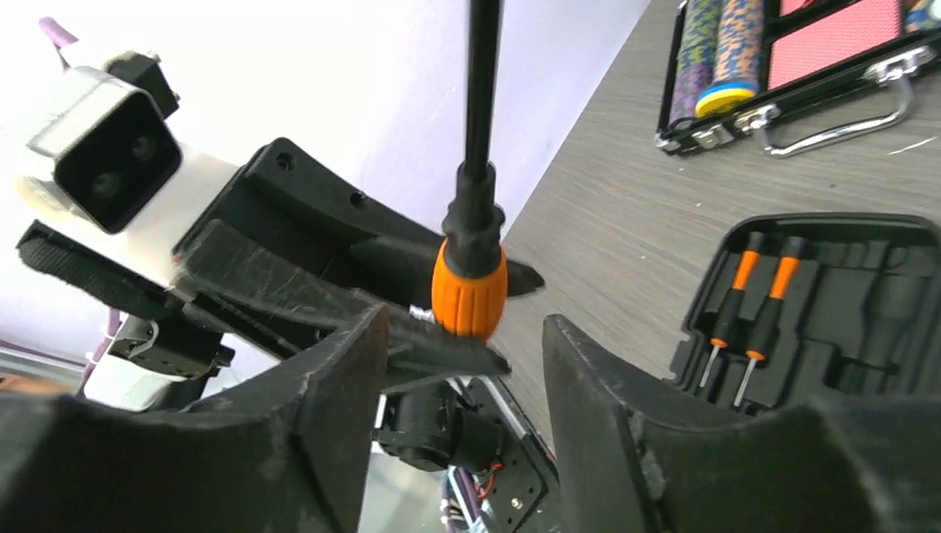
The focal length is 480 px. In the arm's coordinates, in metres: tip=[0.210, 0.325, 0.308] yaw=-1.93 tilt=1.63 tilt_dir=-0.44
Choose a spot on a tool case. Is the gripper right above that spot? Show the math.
Tool case: pixel (853, 344)
Where the gripper would land: (868, 517)
Error right in the picture ≈ 0.047 m (measured parallel to the ground, though from here the point appears left of the landing spot)
Error up in the picture ≈ 0.085 m
Picture right, in the arm's axes = (cos(yaw), sin(yaw)) = (cos(-1.93), sin(-1.93)) = (-0.352, -0.936)
Picture up, in the arm's axes = (-sin(yaw), cos(yaw)) = (0.936, -0.352)
Move = error right × picture right + error up × picture up = 0.047 × (-0.352, -0.936) + 0.085 × (0.936, -0.352) = (0.063, -0.074) m
Target = tip + move = (0.210, 0.325) + (0.063, -0.074) = (0.273, 0.251) m
Length of the move = √(0.063² + (-0.074)²) = 0.097 m
Lined up (within 0.02 m)? 0.097 ≥ 0.02, so no
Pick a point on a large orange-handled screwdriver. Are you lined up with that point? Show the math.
Large orange-handled screwdriver: pixel (468, 278)
Where the gripper would land: (868, 517)
Error right in the picture ≈ 0.011 m (measured parallel to the ground, though from here the point appears left of the landing spot)
Error up in the picture ≈ 0.007 m
Picture right, in the arm's axes = (cos(yaw), sin(yaw)) = (cos(-1.93), sin(-1.93)) = (-0.352, -0.936)
Picture up, in the arm's axes = (-sin(yaw), cos(yaw)) = (0.936, -0.352)
Move = error right × picture right + error up × picture up = 0.011 × (-0.352, -0.936) + 0.007 × (0.936, -0.352) = (0.003, -0.013) m
Target = tip + move = (0.210, 0.325) + (0.003, -0.013) = (0.213, 0.312) m
Length of the move = √(0.003² + (-0.013)²) = 0.013 m
Lined up (within 0.02 m)? 0.013 < 0.02, so yes
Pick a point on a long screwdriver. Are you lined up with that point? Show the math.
Long screwdriver: pixel (730, 308)
Where the gripper would land: (868, 517)
Error right in the picture ≈ -0.006 m
Error up in the picture ≈ 0.144 m
Picture right, in the arm's axes = (cos(yaw), sin(yaw)) = (cos(-1.93), sin(-1.93)) = (-0.352, -0.936)
Picture up, in the arm's axes = (-sin(yaw), cos(yaw)) = (0.936, -0.352)
Move = error right × picture right + error up × picture up = -0.006 × (-0.352, -0.936) + 0.144 × (0.936, -0.352) = (0.137, -0.045) m
Target = tip + move = (0.210, 0.325) + (0.137, -0.045) = (0.347, 0.280) m
Length of the move = √(0.137² + (-0.045)²) = 0.144 m
Lined up (within 0.02 m)? 0.144 ≥ 0.02, so no
